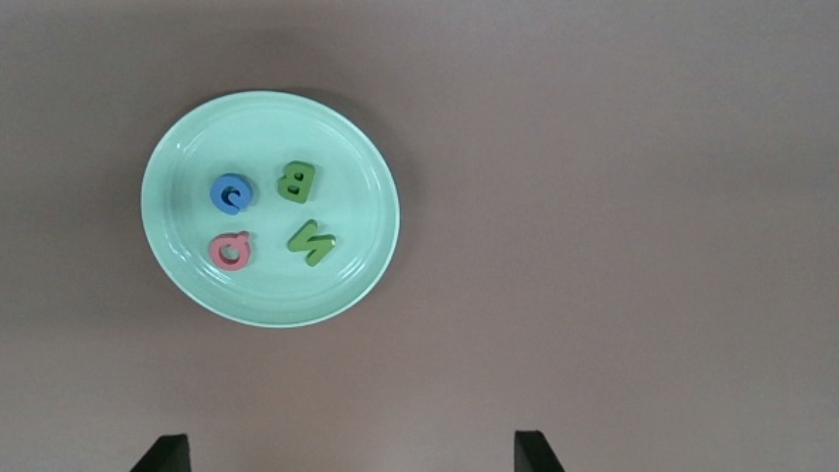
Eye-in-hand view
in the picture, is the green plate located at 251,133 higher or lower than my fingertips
higher
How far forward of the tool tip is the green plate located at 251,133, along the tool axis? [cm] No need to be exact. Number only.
27
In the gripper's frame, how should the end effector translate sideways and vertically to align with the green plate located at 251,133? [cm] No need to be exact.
left: 9 and up: 11
